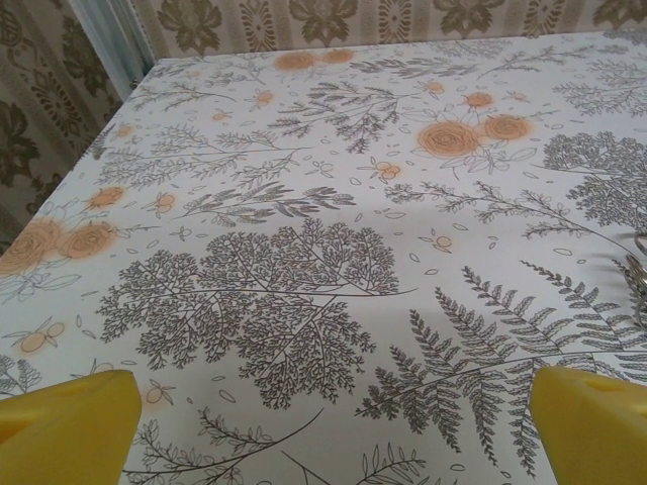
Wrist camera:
The point at [123, 238] vs the point at [247, 88]: is the first one farther from the camera? Return a boolean.
Answer:
false
Please compute the straight-line distance between the point at [247, 88] and the point at [499, 191]. Answer in inches.
Answer:
around 9.1 in
Give an estimate of the distance between the point at [413, 90] and the point at [470, 331]. Answer in inches.
Answer:
around 8.4 in
From the camera, how far is the point at [413, 90], in inches?
Answer:
around 12.4 in
What's the distance from my viewpoint to the point at [122, 257], in inches?
Answer:
around 9.0 in
